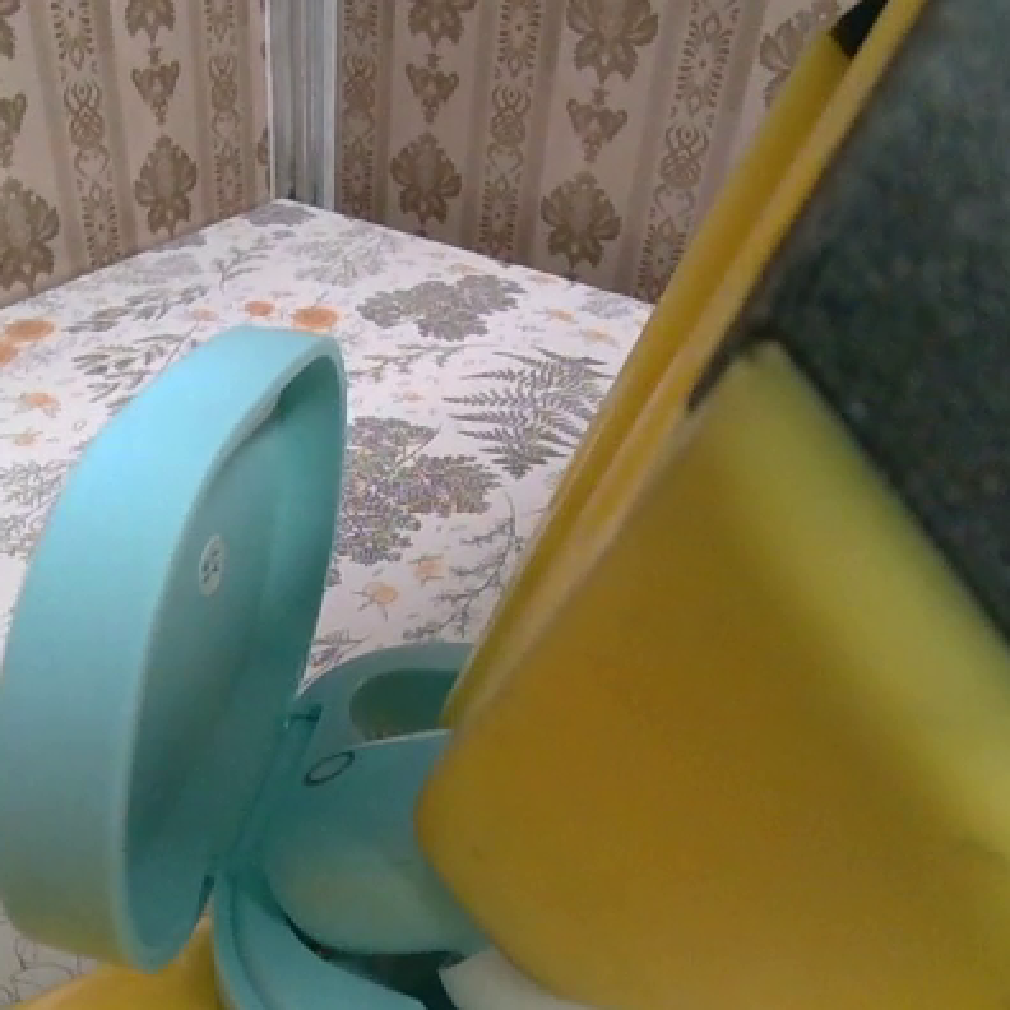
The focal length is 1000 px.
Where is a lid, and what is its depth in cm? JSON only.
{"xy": [123, 697], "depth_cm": 5.1}
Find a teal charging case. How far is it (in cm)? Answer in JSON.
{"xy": [169, 779], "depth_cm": 7.3}
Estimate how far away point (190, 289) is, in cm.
66.6
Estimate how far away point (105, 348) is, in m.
0.592
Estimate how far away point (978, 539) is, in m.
0.031
